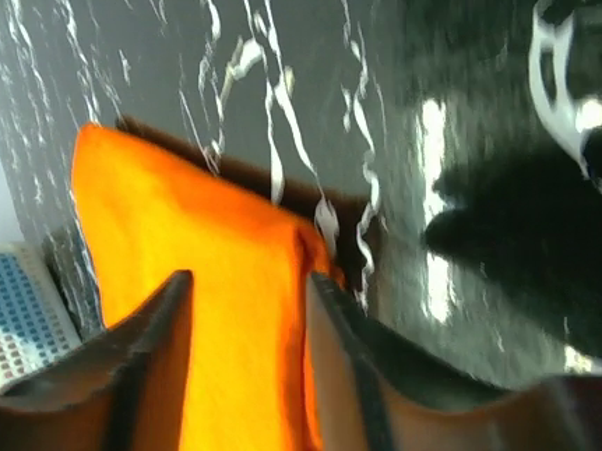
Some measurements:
the orange cloth at column 158, row 217 lateral offset from jaws (centimeters; positive means right)	-4
forward reach from the jaw tips to the orange cloth at column 158, row 217 (centimeters)	7
